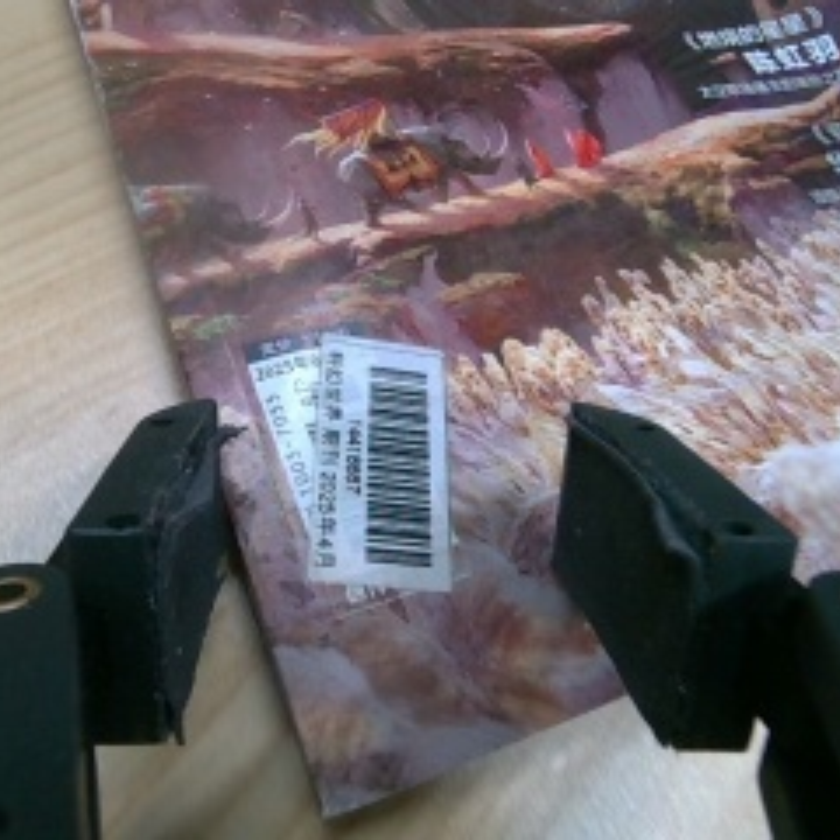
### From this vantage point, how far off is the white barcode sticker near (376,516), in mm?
94 millimeters

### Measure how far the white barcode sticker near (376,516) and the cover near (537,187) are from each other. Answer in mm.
83 millimeters

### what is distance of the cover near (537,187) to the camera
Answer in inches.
5.7 inches

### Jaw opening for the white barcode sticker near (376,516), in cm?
1.7 centimeters

